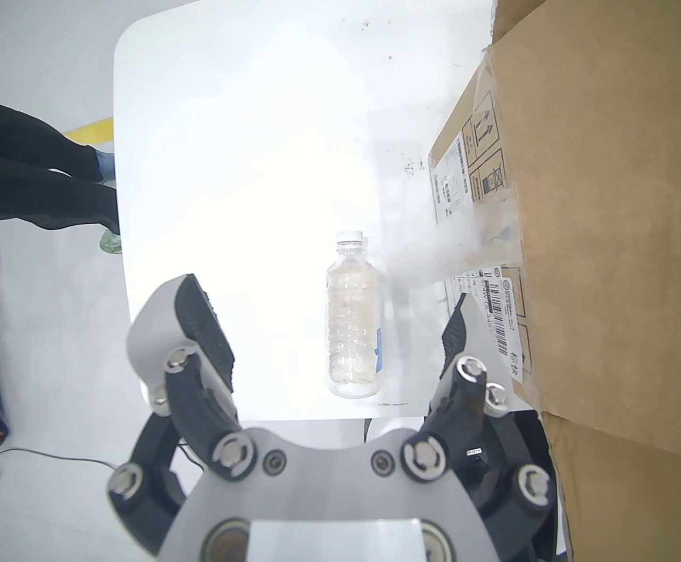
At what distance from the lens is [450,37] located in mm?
290

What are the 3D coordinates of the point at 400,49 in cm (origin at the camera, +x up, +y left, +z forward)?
(28.8, -8.6, 29.7)

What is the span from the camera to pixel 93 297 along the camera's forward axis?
1.053 meters

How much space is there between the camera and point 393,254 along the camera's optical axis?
12.40 inches

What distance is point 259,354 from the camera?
1.110ft

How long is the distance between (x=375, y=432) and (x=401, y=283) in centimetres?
20.6

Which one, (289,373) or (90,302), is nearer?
(289,373)

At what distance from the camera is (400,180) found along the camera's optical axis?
12.14 inches

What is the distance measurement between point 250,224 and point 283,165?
0.280 ft

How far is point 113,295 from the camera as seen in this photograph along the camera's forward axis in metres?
1.044

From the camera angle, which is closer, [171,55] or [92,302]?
[171,55]

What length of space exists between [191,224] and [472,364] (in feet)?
1.183

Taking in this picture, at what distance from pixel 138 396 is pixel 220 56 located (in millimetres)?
1277

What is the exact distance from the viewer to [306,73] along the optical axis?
310 millimetres

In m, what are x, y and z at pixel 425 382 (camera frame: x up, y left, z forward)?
(-0.127, -0.120, 0.320)

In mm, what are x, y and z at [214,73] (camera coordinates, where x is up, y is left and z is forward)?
(277, 155, 321)

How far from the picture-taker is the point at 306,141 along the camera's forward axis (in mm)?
316

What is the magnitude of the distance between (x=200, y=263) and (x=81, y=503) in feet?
5.590

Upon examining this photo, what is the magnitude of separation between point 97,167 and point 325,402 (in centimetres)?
119.9

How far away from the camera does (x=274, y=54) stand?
1.024ft

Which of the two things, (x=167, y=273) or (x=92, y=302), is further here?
(x=92, y=302)
